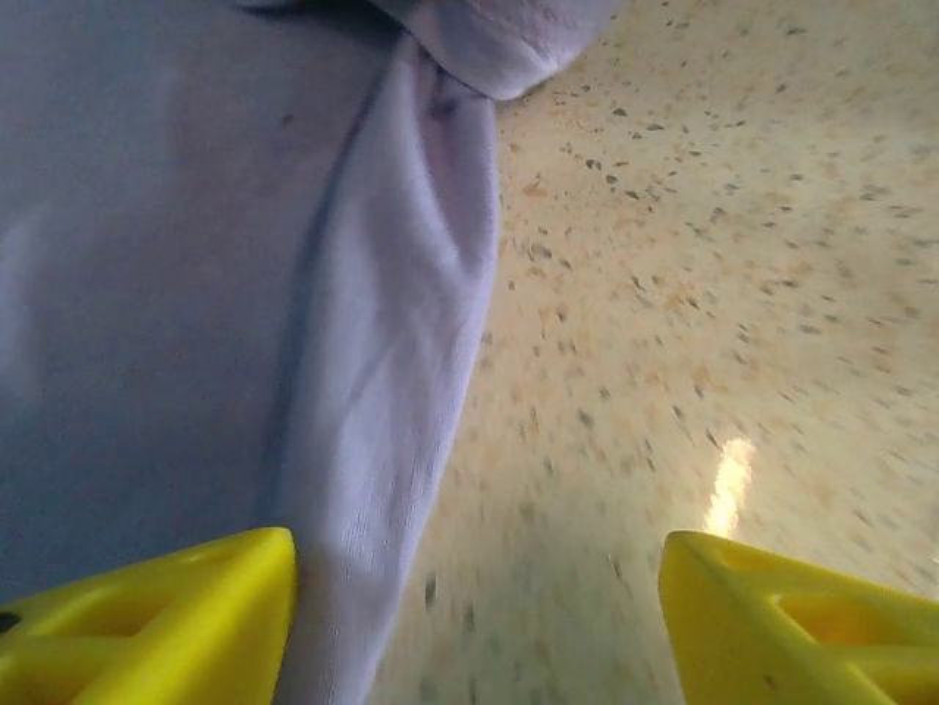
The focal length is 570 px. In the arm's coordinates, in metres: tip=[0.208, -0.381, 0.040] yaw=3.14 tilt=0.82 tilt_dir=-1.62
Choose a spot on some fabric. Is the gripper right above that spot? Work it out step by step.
Fabric: pixel (250, 199)
Going straight down, the gripper lands at: (471, 560)
Error right in the picture ≈ -0.054 m
Error up in the picture ≈ 0.081 m
Picture right, in the arm's axes = (cos(yaw), sin(yaw)) = (cos(3.14), sin(3.14)) = (-1.000, 0.002)
Picture up, in the arm's axes = (-sin(yaw), cos(yaw)) = (-0.002, -1.000)
Move = error right × picture right + error up × picture up = -0.054 × (-1.000, 0.002) + 0.081 × (-0.002, -1.000) = (0.054, -0.081) m
New position = tip + move = (0.208, -0.381) + (0.054, -0.081) = (0.262, -0.462) m
Length of the move = √(0.054² + (-0.081)²) = 0.097 m
Lined up (within 0.02 m)? 0.097 ≥ 0.02, so no
